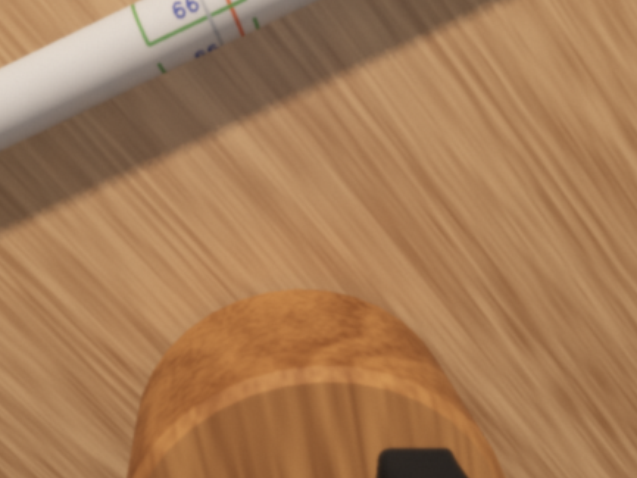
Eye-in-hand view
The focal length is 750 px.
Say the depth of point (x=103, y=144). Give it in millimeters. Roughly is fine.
Approximately 101 millimetres.

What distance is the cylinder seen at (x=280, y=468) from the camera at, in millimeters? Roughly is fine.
Approximately 89 millimetres.

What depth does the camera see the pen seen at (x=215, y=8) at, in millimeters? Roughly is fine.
Approximately 89 millimetres.

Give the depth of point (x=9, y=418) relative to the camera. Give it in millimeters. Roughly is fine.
Approximately 112 millimetres.

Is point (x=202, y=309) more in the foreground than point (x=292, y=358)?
No.

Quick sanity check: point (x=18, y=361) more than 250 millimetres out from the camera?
No.

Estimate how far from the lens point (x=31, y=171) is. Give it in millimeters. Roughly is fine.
Approximately 101 millimetres.

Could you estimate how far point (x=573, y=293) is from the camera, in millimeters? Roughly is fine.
Approximately 118 millimetres.

